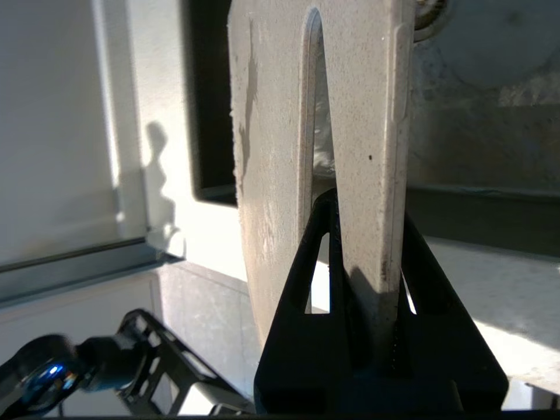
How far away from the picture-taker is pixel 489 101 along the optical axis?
0.44 m

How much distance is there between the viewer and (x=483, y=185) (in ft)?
1.49

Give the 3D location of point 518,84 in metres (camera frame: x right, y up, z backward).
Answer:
(0.279, 0.146, -0.411)

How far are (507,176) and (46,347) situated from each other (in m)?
0.69

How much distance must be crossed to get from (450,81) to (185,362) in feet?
1.87

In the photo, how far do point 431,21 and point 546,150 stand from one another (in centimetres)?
23.3

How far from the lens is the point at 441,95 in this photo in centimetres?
48.8

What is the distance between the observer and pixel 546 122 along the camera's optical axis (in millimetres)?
393

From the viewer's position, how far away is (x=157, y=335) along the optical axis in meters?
0.67

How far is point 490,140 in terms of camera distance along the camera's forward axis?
443 millimetres

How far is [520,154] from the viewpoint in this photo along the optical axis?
418mm

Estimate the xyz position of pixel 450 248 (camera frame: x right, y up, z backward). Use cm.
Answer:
(14.7, -3.4, -31.3)

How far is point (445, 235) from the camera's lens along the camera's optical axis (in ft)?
1.08

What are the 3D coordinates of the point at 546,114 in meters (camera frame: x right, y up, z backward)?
(0.300, 0.107, -0.392)

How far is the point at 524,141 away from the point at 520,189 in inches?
2.24

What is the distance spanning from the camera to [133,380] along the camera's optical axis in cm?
66.7

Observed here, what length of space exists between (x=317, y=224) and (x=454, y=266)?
0.24 metres
